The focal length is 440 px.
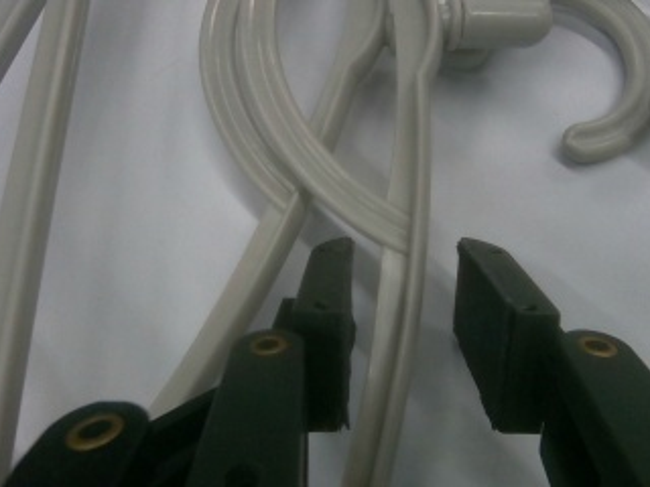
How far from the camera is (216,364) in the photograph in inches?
3.89

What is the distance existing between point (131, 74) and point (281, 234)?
83 mm

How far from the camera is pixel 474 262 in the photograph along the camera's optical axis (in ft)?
0.270

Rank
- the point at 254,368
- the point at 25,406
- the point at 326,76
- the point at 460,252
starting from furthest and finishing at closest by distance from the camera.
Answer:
1. the point at 326,76
2. the point at 25,406
3. the point at 460,252
4. the point at 254,368

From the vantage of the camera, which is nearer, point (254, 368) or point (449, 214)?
point (254, 368)

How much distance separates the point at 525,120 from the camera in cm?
12.5

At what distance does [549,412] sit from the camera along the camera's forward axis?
0.219 feet

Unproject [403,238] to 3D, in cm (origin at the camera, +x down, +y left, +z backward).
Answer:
(-0.1, -1.8, -10.0)

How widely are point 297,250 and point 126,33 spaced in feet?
0.331

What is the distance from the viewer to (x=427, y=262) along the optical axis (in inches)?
4.52

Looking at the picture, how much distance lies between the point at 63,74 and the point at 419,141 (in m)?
0.117

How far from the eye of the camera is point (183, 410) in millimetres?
65

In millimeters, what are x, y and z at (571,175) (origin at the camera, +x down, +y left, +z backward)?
(-19, -69, -118)

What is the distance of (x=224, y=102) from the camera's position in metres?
0.124

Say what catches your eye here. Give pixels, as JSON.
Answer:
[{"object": "hanger", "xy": [403, 252]}]

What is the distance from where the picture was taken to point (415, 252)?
9.4 centimetres

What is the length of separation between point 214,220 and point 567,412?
9.9cm

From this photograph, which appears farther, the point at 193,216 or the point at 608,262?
the point at 193,216
